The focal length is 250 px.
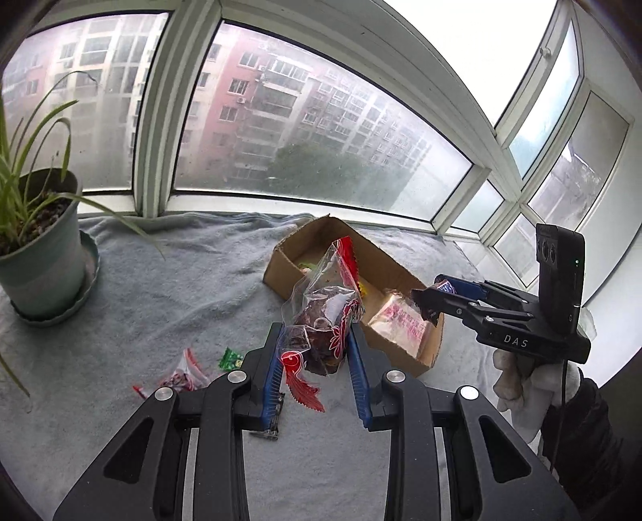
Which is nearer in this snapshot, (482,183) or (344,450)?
(344,450)

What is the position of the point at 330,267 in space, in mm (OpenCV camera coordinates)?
(7, 1, 124)

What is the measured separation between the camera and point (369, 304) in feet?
1.294

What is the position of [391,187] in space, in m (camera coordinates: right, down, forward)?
(0.196, -0.206, 0.600)

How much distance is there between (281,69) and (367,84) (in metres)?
0.160

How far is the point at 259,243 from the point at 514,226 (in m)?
1.514

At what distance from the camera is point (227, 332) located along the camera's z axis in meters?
0.258

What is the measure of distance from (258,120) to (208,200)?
0.155 meters

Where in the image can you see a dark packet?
(273, 417)

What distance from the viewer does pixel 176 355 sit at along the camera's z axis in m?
0.210

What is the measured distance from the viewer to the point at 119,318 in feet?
0.652

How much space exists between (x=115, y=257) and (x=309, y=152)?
36.5cm

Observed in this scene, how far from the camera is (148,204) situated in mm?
280

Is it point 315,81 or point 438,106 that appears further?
point 438,106

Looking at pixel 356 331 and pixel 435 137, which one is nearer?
pixel 356 331

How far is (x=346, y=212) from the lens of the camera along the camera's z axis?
0.567 metres

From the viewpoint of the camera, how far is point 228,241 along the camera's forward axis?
356mm

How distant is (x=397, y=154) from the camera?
0.518 m
